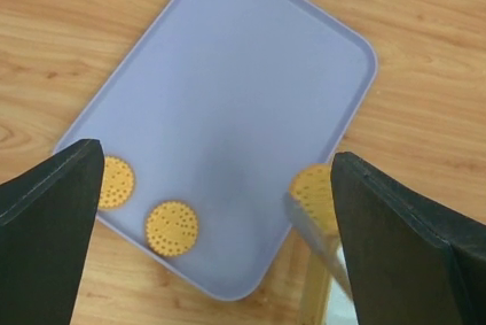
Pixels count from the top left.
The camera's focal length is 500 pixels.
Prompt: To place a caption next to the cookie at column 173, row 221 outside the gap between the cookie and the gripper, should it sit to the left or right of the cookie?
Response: left

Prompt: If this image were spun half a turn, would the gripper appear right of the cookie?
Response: no

